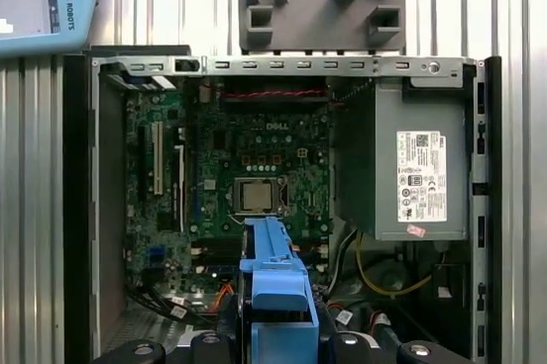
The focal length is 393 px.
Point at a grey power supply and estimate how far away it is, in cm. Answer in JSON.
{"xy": [407, 164], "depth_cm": 33.4}
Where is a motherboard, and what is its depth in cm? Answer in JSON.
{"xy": [249, 173], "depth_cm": 47.0}
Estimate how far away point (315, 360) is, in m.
0.123
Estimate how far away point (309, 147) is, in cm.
47.4
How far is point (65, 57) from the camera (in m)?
0.312
